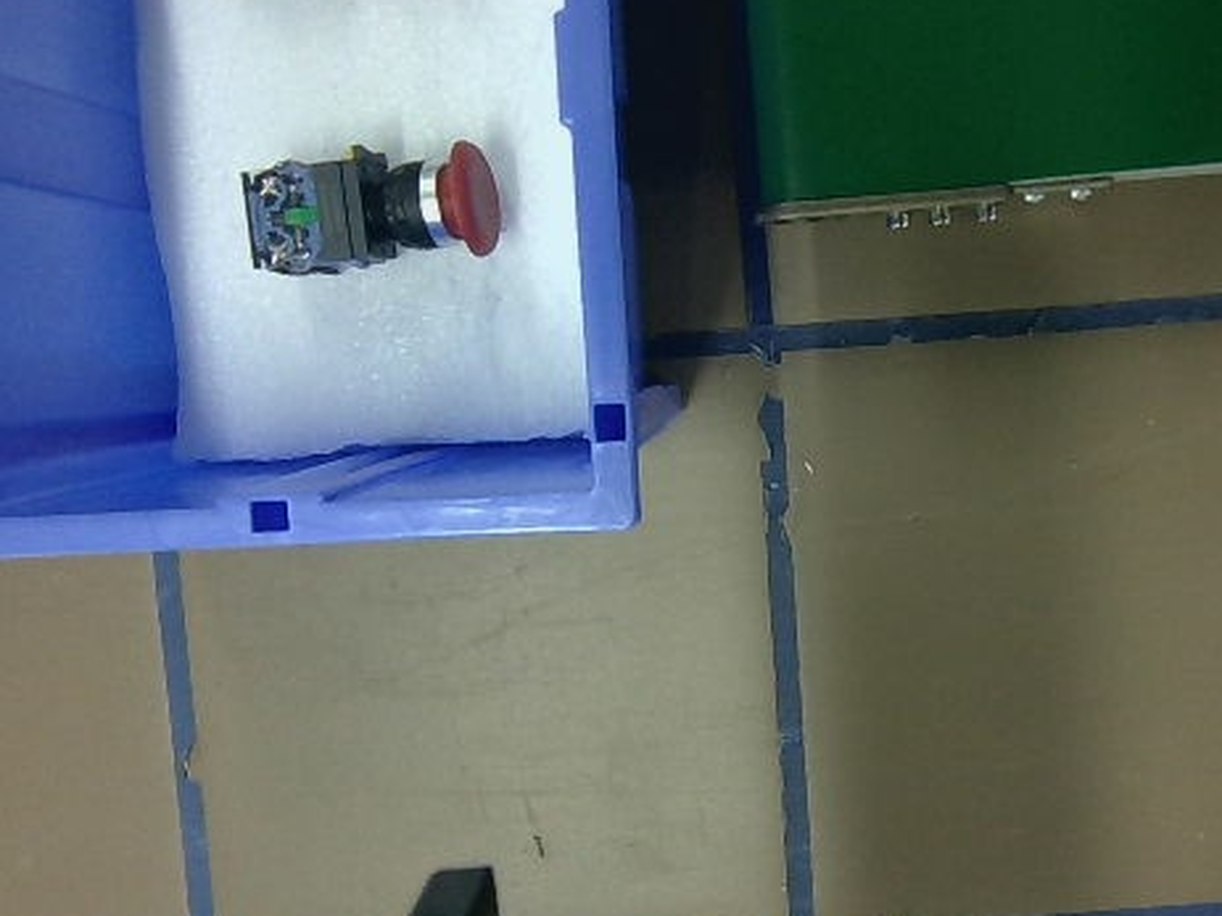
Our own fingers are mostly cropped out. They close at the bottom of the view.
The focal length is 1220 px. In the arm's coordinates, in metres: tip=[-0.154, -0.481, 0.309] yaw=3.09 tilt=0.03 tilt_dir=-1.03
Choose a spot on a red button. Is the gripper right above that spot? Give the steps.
Red button: at (471, 204)
Going straight down, the gripper lands at: (814, 535)
Offset right in the picture: about -0.116 m
Offset up in the picture: about 0.122 m
Picture right, in the arm's axes = (cos(yaw), sin(yaw)) = (cos(3.09), sin(3.09)) = (-0.999, 0.052)
Picture up, in the arm's axes = (-sin(yaw), cos(yaw)) = (-0.052, -0.999)
Move = offset right * picture right + offset up * picture up = -0.116 * (-0.999, 0.052) + 0.122 * (-0.052, -0.999) = (0.110, -0.128) m
Target = tip + move = (-0.154, -0.481) + (0.110, -0.128) = (-0.044, -0.609) m
Length of the move = sqrt(0.110^2 + (-0.128)^2) = 0.169 m
Lined up (within 0.02 m)? 0.169 >= 0.02, so no
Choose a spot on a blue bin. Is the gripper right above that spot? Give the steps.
Blue bin: at (48, 381)
Going straight down, the gripper lands at: (814, 535)
Offset right in the picture: about -0.248 m
Offset up in the picture: about 0.064 m
Picture right, in the arm's axes = (cos(yaw), sin(yaw)) = (cos(3.09), sin(3.09)) = (-0.999, 0.052)
Picture up, in the arm's axes = (-sin(yaw), cos(yaw)) = (-0.052, -0.999)
Move = offset right * picture right + offset up * picture up = -0.248 * (-0.999, 0.052) + 0.064 * (-0.052, -0.999) = (0.244, -0.077) m
Target = tip + move = (-0.154, -0.481) + (0.244, -0.077) = (0.090, -0.558) m
Length of the move = sqrt(0.244^2 + (-0.077)^2) = 0.256 m
Lined up (within 0.02 m)? 0.256 >= 0.02, so no
